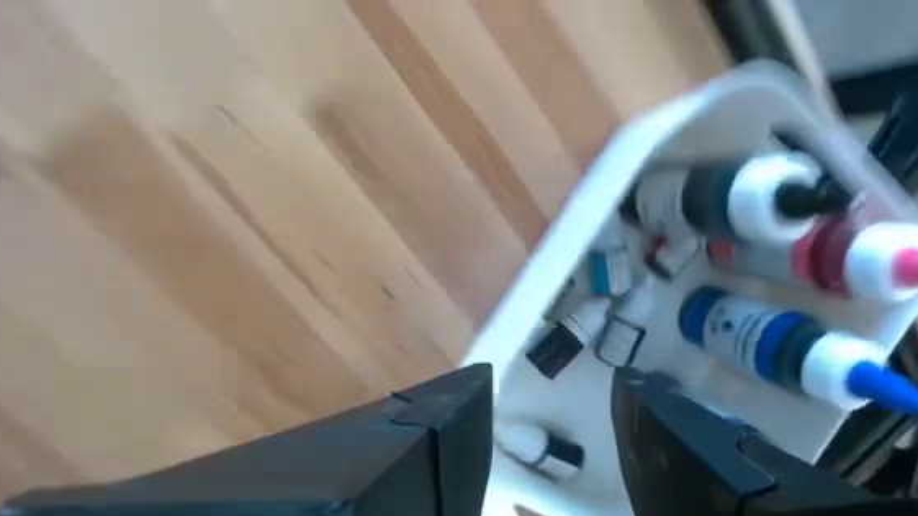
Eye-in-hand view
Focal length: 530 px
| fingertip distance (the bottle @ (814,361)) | 14.3 cm. |
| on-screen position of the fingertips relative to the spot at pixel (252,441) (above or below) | Above. |
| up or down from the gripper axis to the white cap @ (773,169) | Up. |
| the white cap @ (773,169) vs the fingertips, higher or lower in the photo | Higher. |
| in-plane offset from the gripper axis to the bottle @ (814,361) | Right: 10.7 cm / down: 3.9 cm. |
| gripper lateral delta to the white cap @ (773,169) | Right: 8.6 cm. |
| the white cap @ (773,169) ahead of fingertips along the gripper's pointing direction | 10.2 cm. |
